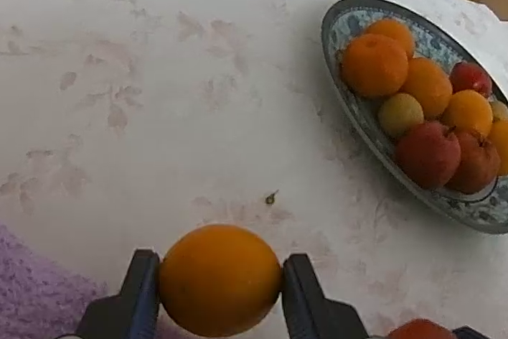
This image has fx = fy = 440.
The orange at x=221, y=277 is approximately 3.1 cm in width.
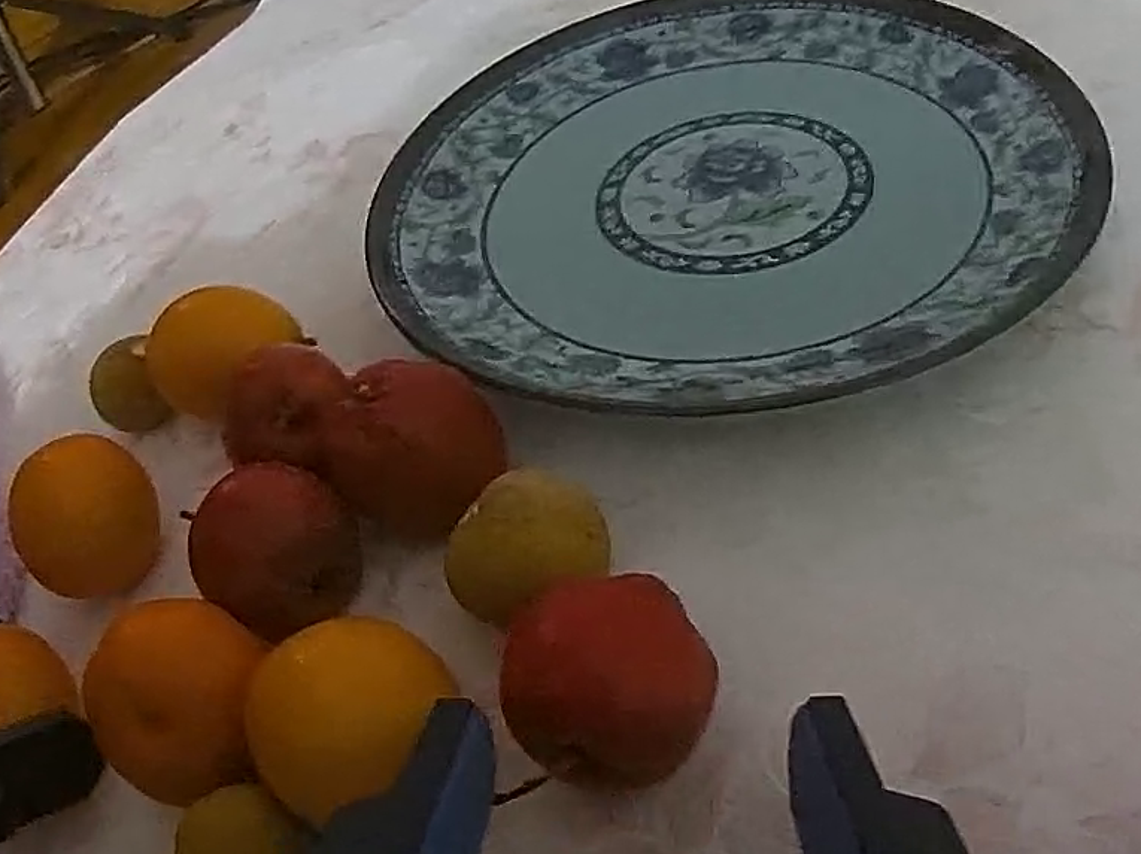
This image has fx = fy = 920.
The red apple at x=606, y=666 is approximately 3.0 cm in width.
